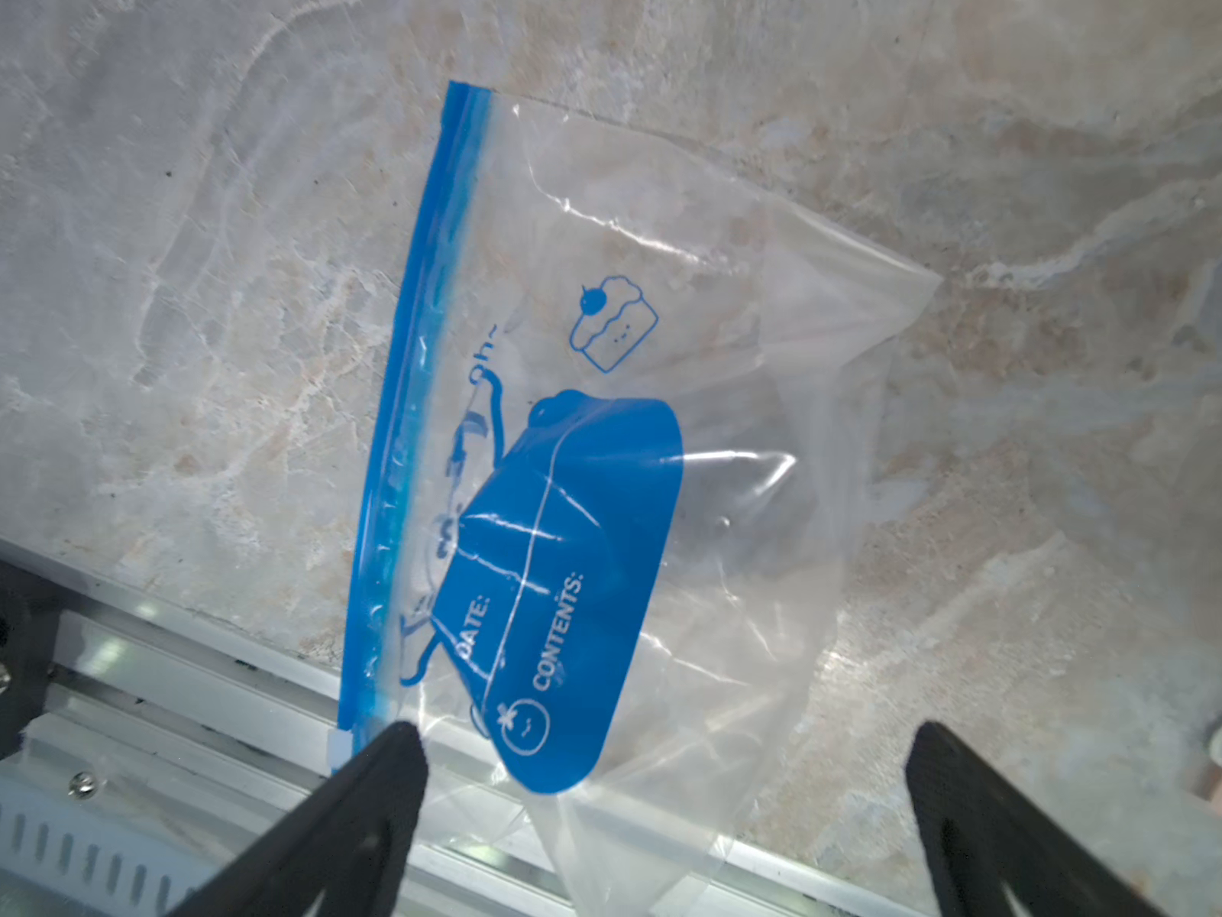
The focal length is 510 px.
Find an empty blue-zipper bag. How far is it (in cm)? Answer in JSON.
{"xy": [764, 318], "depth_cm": 16.9}
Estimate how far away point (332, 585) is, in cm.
19.1
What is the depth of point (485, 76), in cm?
16.7
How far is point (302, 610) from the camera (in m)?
0.19
